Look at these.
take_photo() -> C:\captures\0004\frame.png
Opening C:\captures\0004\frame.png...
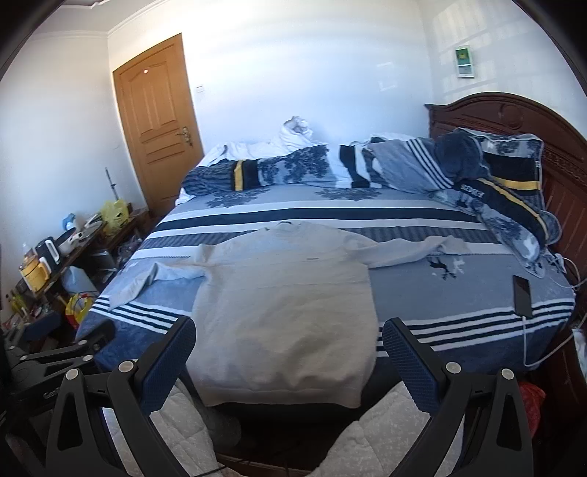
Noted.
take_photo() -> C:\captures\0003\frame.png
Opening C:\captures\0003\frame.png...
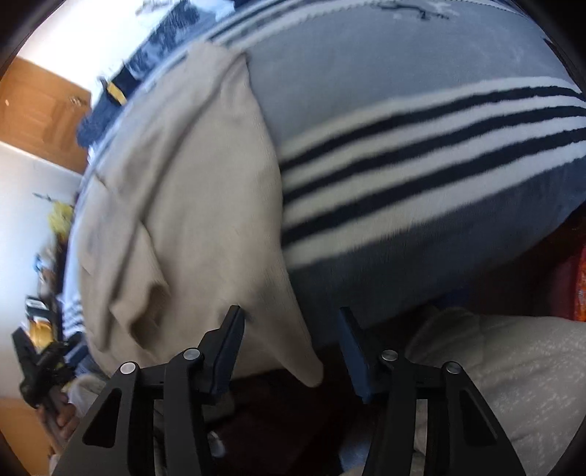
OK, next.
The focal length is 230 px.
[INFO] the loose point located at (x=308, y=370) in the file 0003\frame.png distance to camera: 12.5 centimeters
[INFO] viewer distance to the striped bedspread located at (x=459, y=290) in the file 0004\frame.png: 46.8 centimeters
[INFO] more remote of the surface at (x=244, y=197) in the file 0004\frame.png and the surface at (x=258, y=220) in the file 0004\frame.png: the surface at (x=244, y=197) in the file 0004\frame.png
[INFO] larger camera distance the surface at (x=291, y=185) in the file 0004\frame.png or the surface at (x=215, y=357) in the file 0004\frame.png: the surface at (x=291, y=185) in the file 0004\frame.png
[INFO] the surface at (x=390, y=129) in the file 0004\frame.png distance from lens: 179.2 centimeters
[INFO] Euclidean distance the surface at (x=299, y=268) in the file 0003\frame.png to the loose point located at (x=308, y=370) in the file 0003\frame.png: 6.4 centimeters
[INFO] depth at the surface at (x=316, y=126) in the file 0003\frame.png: 13.5 centimeters
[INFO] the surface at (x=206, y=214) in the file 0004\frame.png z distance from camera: 106.2 centimeters
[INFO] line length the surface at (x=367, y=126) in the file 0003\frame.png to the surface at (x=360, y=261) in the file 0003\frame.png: 8.5 centimeters
